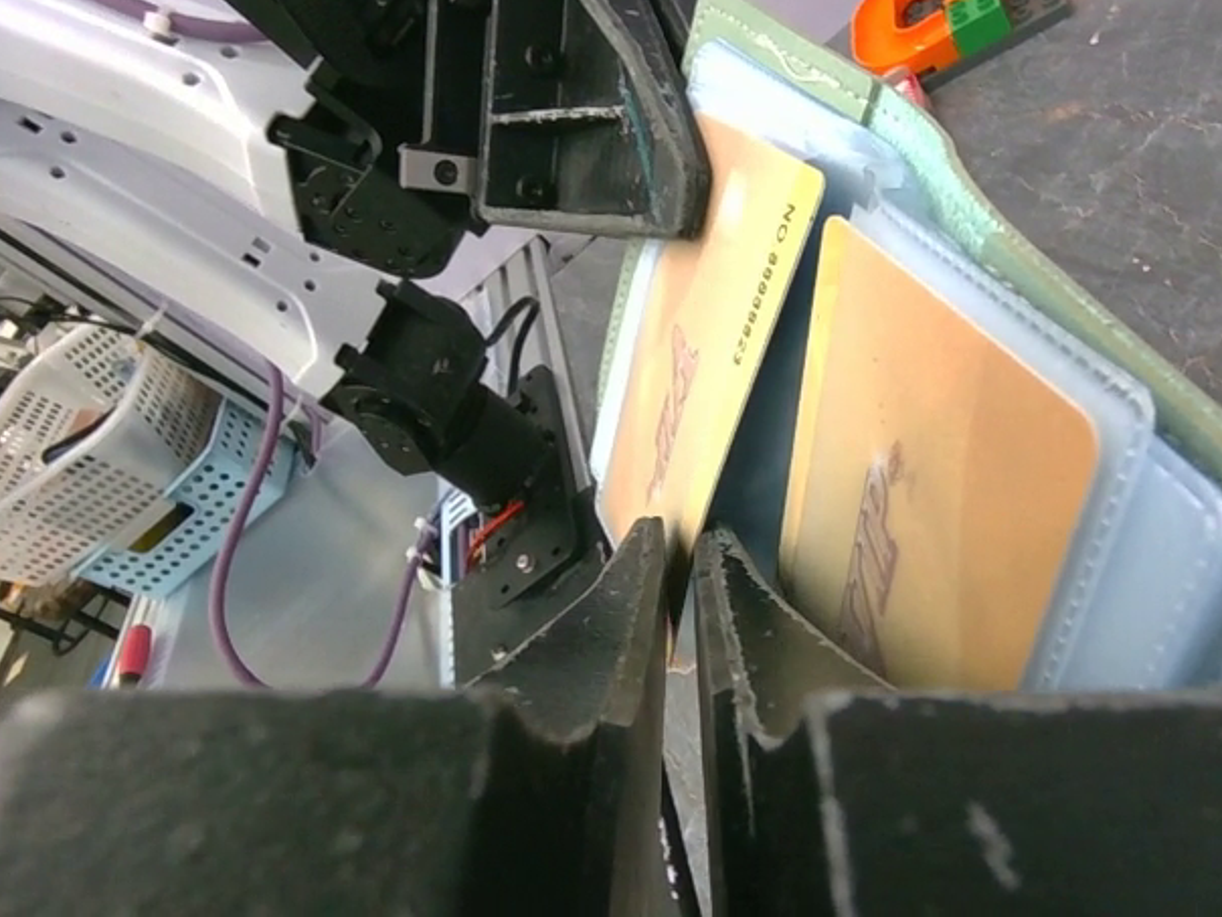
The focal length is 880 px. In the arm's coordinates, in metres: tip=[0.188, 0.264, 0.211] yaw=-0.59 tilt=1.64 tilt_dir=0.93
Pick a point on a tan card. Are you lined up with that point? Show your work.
Tan card: at (705, 353)
Spot straight below the gripper: (1059, 856)
Gap right in the image ~ 0.018 m (measured in the arm's xy plane; from this camera angle, the point appears left of the landing spot)
Gap up in the image ~ 0.018 m
Image right, in the arm's axes = (cos(yaw), sin(yaw)) = (cos(-0.59), sin(-0.59)) = (0.831, -0.556)
Image up, in the arm's axes = (-sin(yaw), cos(yaw)) = (0.556, 0.831)
Move = gap right * image right + gap up * image up = 0.018 * (0.831, -0.556) + 0.018 * (0.556, 0.831) = (0.025, 0.005) m
Goal = tip + move = (0.188, 0.264) + (0.025, 0.005) = (0.213, 0.269) m
Distance to move = sqrt(0.025**2 + 0.005**2) = 0.025 m
Lined up (within 0.02 m)? 0.025 >= 0.02, so no
